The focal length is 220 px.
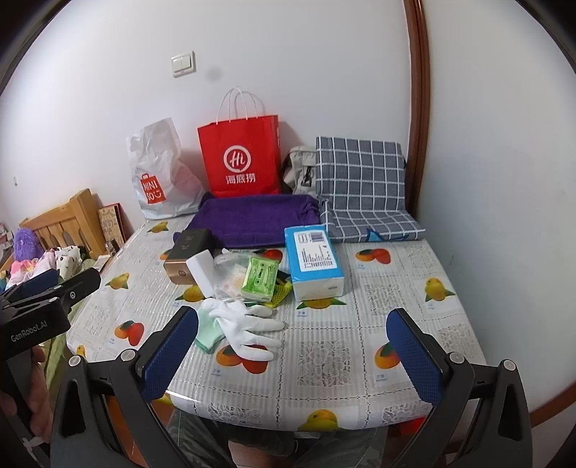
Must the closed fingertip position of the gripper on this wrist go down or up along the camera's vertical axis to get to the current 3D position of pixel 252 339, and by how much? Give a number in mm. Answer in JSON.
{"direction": "down", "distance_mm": 106}

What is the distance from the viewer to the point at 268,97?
60.2 centimetres

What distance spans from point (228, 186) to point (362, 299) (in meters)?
0.524

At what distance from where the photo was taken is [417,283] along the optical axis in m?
0.408

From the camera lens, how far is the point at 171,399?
240 millimetres

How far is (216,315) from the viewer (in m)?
0.336

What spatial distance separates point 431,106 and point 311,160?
47.6cm

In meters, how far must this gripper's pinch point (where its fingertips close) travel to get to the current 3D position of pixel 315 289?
0.253

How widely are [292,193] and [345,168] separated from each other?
20.0 cm

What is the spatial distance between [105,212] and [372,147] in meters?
1.166

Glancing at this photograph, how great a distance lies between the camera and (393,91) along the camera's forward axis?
570mm

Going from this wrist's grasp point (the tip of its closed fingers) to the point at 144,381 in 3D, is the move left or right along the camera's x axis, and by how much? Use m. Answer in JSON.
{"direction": "left", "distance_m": 0.054}

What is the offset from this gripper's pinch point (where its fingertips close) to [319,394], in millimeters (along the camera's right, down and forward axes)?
(36, 170, 127)

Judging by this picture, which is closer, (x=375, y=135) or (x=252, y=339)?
(x=252, y=339)

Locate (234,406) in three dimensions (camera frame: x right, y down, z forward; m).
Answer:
(-0.080, 0.224, 0.240)

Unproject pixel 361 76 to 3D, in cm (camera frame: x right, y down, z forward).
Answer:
(22.6, -55.4, 55.1)

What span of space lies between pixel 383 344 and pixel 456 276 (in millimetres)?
407

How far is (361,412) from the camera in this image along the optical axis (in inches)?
8.91

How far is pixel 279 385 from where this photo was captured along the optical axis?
26.9cm

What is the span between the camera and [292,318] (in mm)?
361

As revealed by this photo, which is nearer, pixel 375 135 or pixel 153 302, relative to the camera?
pixel 153 302

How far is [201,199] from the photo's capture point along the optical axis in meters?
0.679

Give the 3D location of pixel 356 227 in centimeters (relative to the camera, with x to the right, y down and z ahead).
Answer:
(15.6, -4.3, 52.6)

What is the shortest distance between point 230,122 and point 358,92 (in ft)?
1.398

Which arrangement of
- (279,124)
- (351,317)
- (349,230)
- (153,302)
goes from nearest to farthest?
(351,317) → (153,302) → (349,230) → (279,124)

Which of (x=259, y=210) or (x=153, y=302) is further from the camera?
(x=259, y=210)

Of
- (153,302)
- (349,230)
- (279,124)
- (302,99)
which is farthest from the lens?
(279,124)
